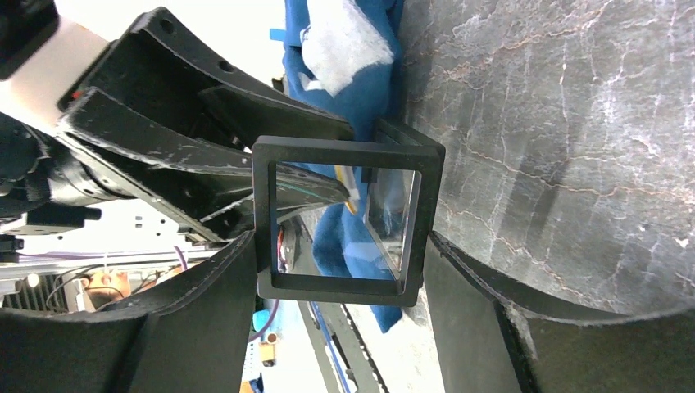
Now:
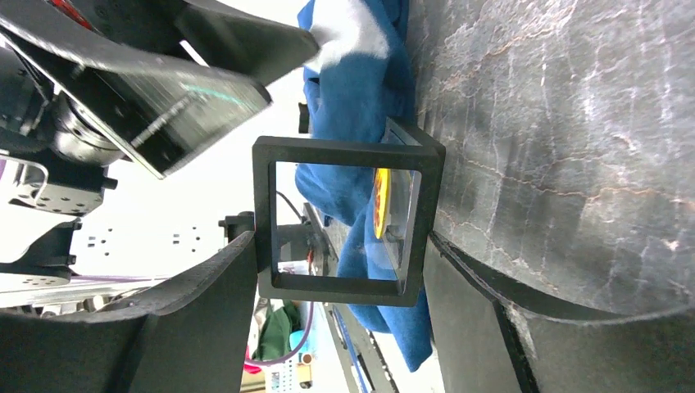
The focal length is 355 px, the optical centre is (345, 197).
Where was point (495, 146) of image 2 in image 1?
[503, 139]
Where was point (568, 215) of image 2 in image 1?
[577, 210]
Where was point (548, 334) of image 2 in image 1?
on the gripper
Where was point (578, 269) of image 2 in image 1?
[584, 261]
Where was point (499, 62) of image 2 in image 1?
[514, 57]
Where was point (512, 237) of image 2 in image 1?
[516, 227]
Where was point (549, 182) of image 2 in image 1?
[560, 178]
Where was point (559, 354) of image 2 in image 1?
on the gripper
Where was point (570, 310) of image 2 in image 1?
on the gripper
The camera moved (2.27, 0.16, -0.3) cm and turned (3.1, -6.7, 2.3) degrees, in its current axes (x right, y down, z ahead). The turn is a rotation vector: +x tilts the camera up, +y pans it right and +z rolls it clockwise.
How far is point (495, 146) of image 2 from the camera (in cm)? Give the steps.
In image 1: (503, 139)
Lens distortion: small
Without the rotation = (503, 139) rotated by (-3.1, 6.7, -2.3) degrees = (552, 148)
Shift in x = 552 - 495 = 57 px
Pixels from centre = 552 - 345 = 207 px
Depth = (focal length × move right - pixels from centre × move ahead) / shift = (355 × 2.27 - 207 × (-0.3)) / 57 = (805.85 - (-62.1)) / 57 = 867.95 / 57 = 15.2 cm
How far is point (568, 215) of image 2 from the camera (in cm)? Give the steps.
In image 1: (577, 210)
Lens distortion: small
Without the rotation = (577, 210) rotated by (-3.1, 6.7, -2.3) degrees = (643, 220)
Shift in x = 643 - 568 = 75 px
Pixels from centre = 643 - 345 = 298 px
Depth = (focal length × move right - pixels from centre × move ahead) / shift = (355 × 2.27 - 298 × (-0.3)) / 75 = (805.85 - (-89.4)) / 75 = 895.25 / 75 = 11.9 cm
